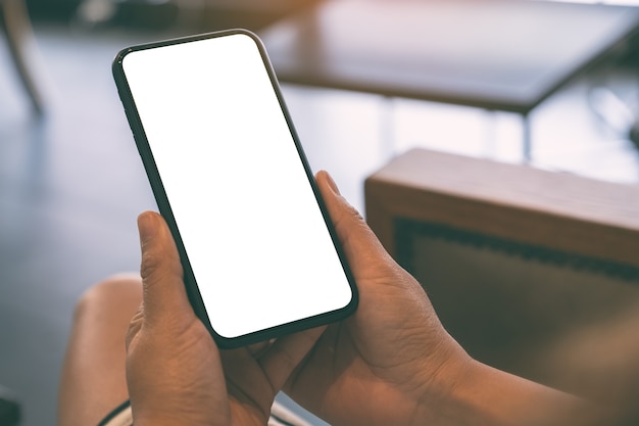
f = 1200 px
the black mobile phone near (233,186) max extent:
150 mm
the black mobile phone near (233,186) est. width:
72 mm
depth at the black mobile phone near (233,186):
576 mm
